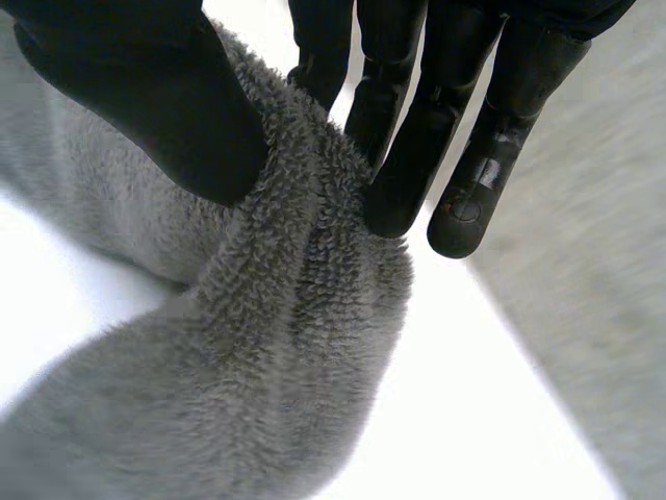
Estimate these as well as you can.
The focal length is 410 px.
**Question:** Given 1.6 m, is the spot at column 471, row 302 nearer the camera than that?
(1) Yes
(2) No
**Answer:** 1

**Question:** What's the camera depth reading for the spot at column 563, row 167?
(1) 1.259 m
(2) 0.608 m
**Answer:** 2

**Question:** Please tell me the depth of the spot at column 587, row 146 as seen from the camera.
(1) 0.286 m
(2) 0.585 m
(3) 1.199 m
**Answer:** 2

**Question:** How far does the camera sit from the spot at column 605, row 158?
(1) 0.574 m
(2) 0.813 m
**Answer:** 1

**Question:** If you stretched a string from the spot at column 559, row 110 straight to the spot at column 633, row 174, how long would it be?
(1) 0.135 m
(2) 0.291 m
**Answer:** 1

**Question:** How far from the camera would you say the spot at column 633, row 174 is?
(1) 1.165 m
(2) 5.096 m
(3) 0.557 m
(4) 2.437 m
**Answer:** 3

**Question:** Need depth of the spot at column 559, row 110 from the camera.
(1) 0.282 m
(2) 1.275 m
(3) 0.600 m
**Answer:** 3

